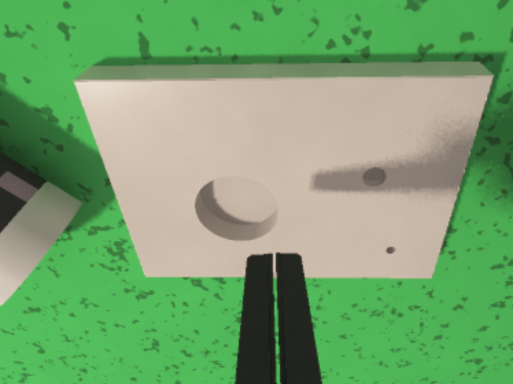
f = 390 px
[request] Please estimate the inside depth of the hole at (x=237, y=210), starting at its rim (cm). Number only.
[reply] 1
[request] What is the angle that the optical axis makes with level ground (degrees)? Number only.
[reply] 52
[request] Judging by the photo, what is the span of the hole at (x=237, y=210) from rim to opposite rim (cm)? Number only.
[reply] 3
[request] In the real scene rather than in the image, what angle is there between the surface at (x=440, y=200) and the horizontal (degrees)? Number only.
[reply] 0
